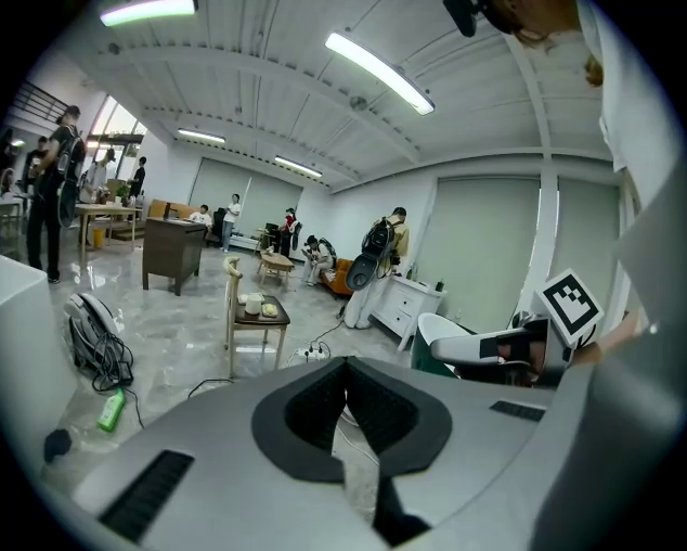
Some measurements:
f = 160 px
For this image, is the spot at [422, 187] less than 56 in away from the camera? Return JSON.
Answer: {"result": false}
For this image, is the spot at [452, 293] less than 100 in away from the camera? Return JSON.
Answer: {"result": true}
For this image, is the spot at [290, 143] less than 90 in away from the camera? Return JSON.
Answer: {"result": false}
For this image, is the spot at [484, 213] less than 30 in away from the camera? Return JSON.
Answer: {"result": false}
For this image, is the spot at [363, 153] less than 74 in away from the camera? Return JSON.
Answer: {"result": false}
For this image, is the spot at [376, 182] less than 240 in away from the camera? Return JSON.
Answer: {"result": true}
